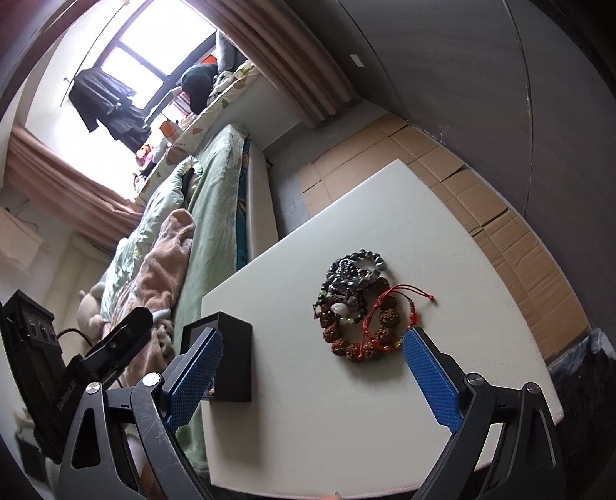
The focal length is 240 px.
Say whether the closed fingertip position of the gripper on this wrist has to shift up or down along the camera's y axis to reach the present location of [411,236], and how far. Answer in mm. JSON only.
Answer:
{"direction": "up", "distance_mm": 67}

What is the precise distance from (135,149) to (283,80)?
1520 mm

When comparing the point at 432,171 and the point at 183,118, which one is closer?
the point at 432,171

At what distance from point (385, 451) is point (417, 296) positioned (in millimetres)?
148

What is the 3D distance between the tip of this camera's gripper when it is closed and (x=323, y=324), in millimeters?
116

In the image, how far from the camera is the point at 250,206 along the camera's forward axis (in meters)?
0.901

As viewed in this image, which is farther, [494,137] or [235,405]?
[494,137]

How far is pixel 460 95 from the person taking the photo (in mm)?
436

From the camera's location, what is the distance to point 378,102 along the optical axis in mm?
1142

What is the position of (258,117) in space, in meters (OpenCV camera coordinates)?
(-0.375, -1.035, 1.403)

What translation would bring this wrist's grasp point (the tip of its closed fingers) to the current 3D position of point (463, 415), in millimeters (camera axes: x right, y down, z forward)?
(48, 12, -76)

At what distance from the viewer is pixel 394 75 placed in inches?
27.46

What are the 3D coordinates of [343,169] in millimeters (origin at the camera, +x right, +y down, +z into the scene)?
(157, -471, 1096)

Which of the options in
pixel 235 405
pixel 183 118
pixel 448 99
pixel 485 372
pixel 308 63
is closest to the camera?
pixel 485 372

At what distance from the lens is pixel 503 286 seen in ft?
0.507

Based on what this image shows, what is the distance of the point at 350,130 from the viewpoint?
4.046 ft

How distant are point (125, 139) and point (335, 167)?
6.296 feet

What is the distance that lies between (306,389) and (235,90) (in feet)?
5.566

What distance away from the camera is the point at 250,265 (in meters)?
0.394

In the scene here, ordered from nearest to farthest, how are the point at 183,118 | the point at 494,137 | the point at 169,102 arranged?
the point at 494,137, the point at 169,102, the point at 183,118

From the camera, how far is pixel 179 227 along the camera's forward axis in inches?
26.25

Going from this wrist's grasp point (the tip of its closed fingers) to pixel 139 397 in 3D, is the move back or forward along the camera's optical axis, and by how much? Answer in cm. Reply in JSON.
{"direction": "back", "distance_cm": 7.4}

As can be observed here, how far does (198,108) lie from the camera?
1.369 metres

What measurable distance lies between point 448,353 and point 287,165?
1522mm

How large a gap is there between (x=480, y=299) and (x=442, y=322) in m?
0.040

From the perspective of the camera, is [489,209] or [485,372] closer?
[485,372]

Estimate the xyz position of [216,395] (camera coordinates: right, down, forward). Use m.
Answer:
(-0.109, 0.149, 0.226)
